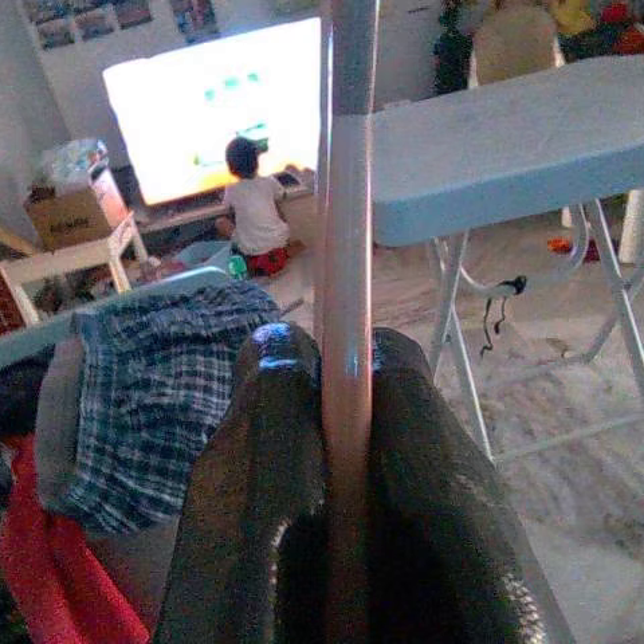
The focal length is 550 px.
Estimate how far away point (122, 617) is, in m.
0.45
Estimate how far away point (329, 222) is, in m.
0.08
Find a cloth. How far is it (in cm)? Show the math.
Pixel: (70, 603)
Edge pixels: (8, 587), (85, 540)
Size in pixels = √((85 − 8)² + (587 − 540)²) = 90 px
Actual size ≈ 6.9 cm
Depth = focal length × actual size ÷ size in pixels = 550 × 6.9 ÷ 90 = 42.2 cm
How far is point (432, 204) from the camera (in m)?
0.46
